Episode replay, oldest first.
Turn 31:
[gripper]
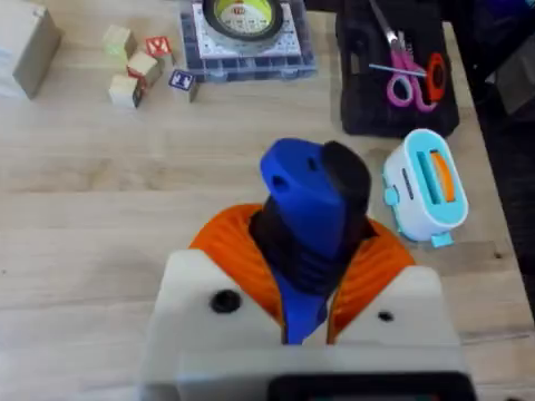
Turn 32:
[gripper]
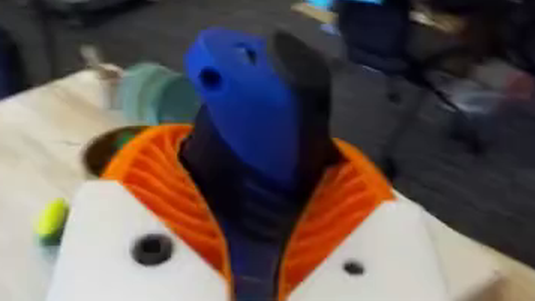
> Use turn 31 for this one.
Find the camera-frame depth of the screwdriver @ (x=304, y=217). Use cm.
17.2 cm.
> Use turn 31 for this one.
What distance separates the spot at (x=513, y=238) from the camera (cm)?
163.3 cm.
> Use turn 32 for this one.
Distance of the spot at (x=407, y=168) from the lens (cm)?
243.8 cm.
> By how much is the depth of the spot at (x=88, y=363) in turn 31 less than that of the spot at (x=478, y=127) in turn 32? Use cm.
225.8 cm.
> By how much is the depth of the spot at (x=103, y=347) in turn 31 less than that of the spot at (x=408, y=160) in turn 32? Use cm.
201.1 cm.
